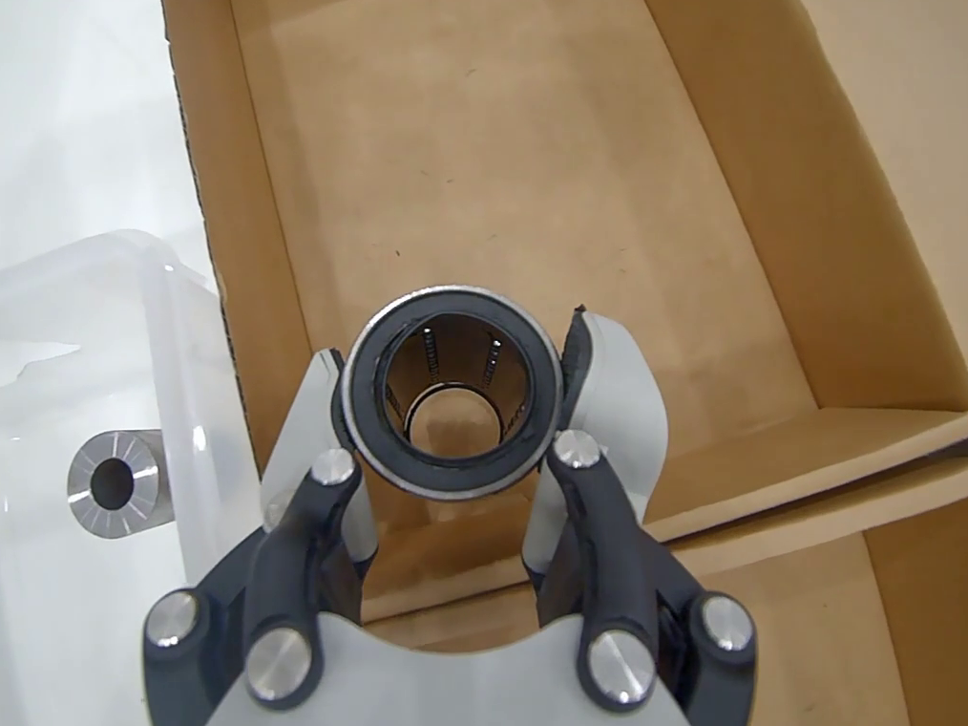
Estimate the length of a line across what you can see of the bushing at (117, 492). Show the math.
Actual size ≈ 3.7 cm
Endpoints: (109, 431), (124, 536)
Size in pixels = √((124 - 109)² + (536 - 431)²) = 106 px
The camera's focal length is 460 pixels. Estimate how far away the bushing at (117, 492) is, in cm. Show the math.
Distance from the camera = focal length · actual size / size in pixels = 460 · 3.7 / 106 = 16.1 cm
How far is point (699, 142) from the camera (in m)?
0.20
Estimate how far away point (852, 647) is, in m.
0.17
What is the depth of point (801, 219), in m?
0.16
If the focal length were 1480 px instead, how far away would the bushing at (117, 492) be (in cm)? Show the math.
Distance from the camera = focal length · actual size / size in pixels = 1480 · 3.7 / 106 = 51.7 cm
